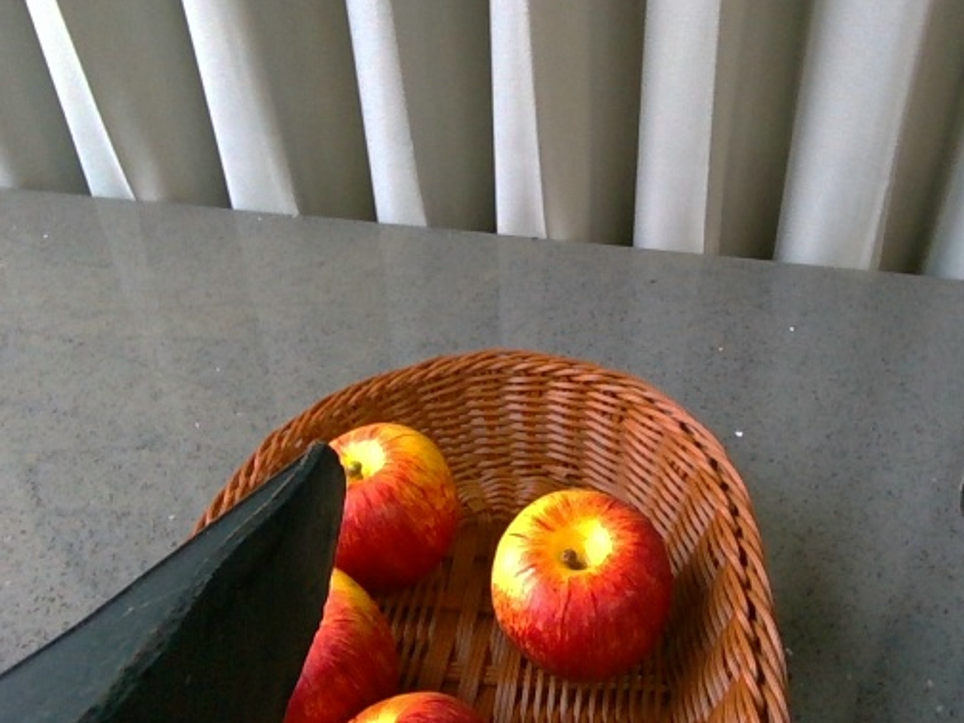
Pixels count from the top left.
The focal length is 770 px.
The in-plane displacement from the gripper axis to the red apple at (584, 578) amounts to 0.6 centimeters to the left and 15.8 centimeters down.
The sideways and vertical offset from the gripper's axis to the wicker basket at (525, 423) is 3.7 centimeters to the left and 19.5 centimeters down.
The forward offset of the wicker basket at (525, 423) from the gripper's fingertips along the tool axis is 25.5 centimeters.
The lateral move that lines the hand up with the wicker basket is 3.7 centimeters to the left.
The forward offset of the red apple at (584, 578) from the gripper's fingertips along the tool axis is 11.7 centimeters.
